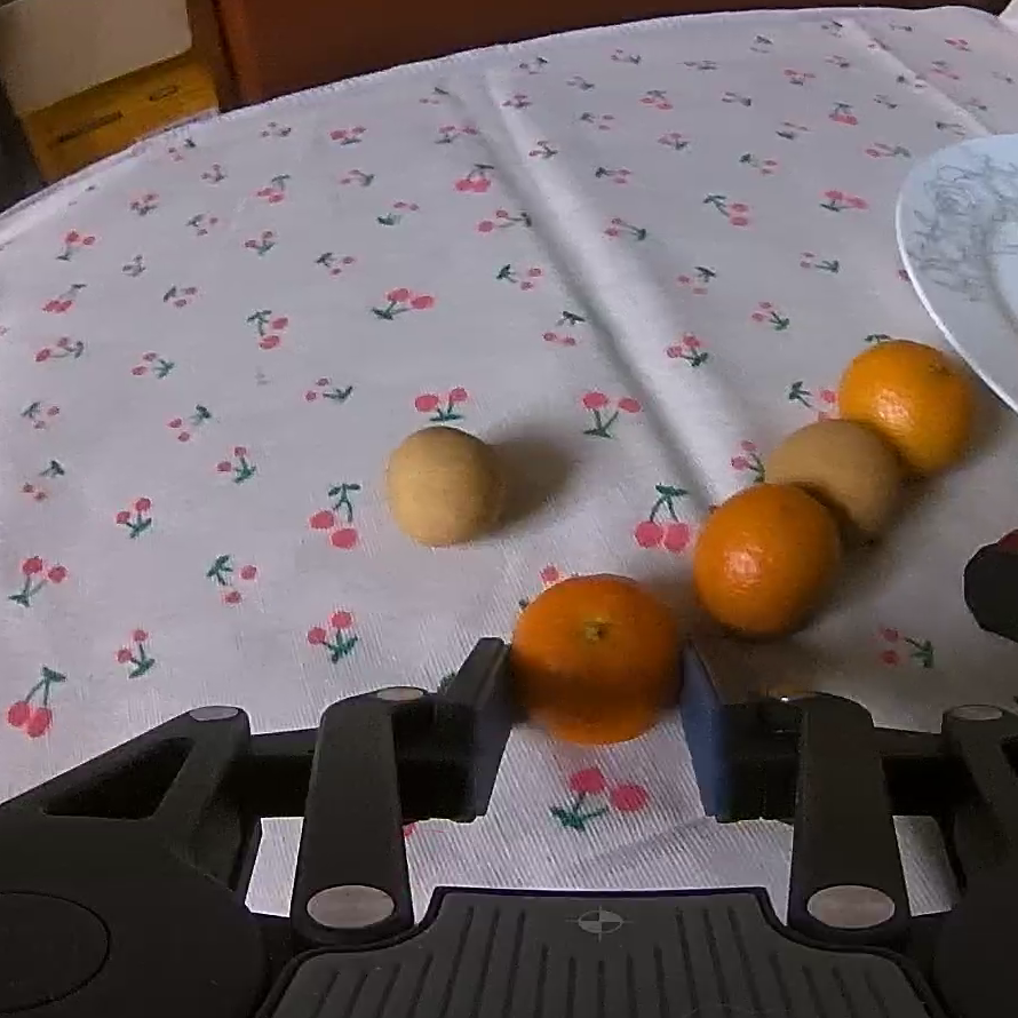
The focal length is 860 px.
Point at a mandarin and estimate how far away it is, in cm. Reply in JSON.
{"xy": [596, 654], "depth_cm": 14.2}
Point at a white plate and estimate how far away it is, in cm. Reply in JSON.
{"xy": [979, 235], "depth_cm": 25.9}
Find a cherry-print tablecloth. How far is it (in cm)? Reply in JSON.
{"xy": [327, 303], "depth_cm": 24.9}
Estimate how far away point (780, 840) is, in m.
0.15
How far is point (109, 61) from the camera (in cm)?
39.2
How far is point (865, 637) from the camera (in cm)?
17.6
